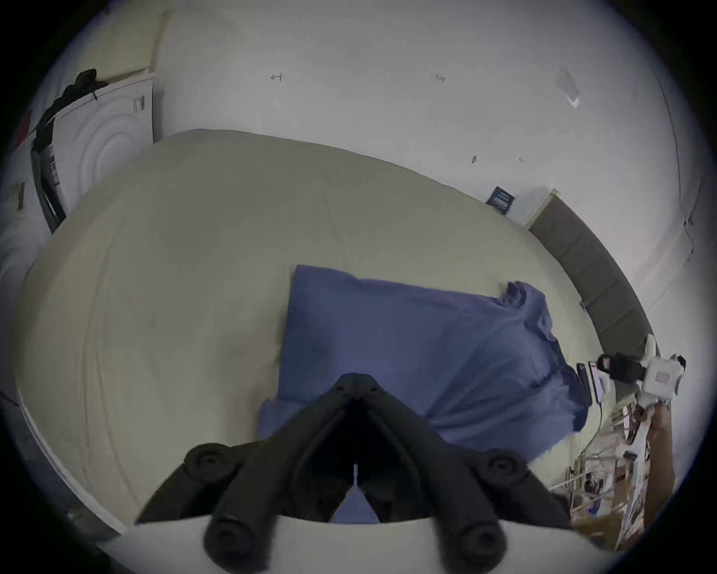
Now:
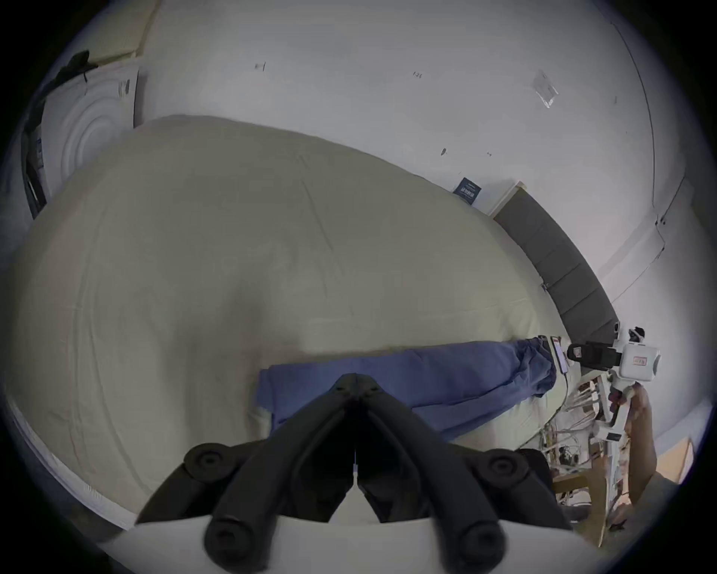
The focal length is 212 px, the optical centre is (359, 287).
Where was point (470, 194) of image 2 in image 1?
[503, 204]
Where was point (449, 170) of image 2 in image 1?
[481, 179]
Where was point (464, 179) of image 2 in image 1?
[497, 188]
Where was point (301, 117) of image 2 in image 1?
[323, 129]
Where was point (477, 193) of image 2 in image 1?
[511, 202]
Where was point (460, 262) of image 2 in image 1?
[496, 284]
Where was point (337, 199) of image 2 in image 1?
[360, 217]
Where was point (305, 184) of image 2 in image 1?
[325, 201]
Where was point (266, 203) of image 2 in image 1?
[280, 224]
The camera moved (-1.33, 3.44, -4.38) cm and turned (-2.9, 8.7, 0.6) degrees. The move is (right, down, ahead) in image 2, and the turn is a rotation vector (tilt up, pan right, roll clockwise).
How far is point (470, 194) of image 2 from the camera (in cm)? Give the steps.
Same point in image 1: (503, 204)
Lens distortion: too large to triangulate
Depth ~ 115.1 cm
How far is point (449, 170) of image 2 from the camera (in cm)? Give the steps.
Same point in image 1: (481, 179)
Lens distortion: too large to triangulate
Depth ~ 101.1 cm
